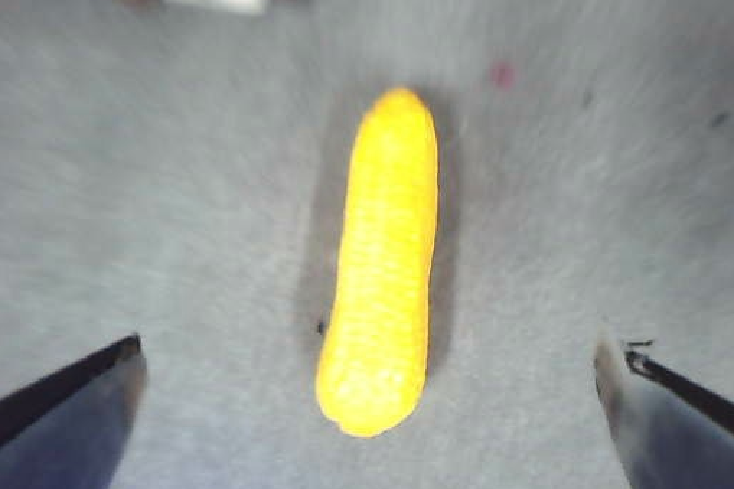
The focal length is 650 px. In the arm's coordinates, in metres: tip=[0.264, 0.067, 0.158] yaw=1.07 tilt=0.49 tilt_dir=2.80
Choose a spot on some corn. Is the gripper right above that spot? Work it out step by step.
Corn: at (381, 263)
Where the gripper would land: (401, 331)
Offset right in the image ≈ -0.008 m
Offset up in the image ≈ 0.025 m
Image right, in the arm's axes = (cos(yaw), sin(yaw)) = (cos(1.07), sin(1.07)) = (0.480, 0.877)
Image up, in the arm's axes = (-sin(yaw), cos(yaw)) = (-0.877, 0.480)
Move = offset right · image right + offset up · image up = -0.008 · (0.480, 0.877) + 0.025 · (-0.877, 0.480) = (-0.026, 0.005) m
Goal = tip + move = (0.264, 0.067) + (-0.026, 0.005) = (0.238, 0.072) m
Length of the move = √((-0.026)² + 0.005²) = 0.026 m
Lined up (within 0.02 m)? 0.026 ≥ 0.02, so no
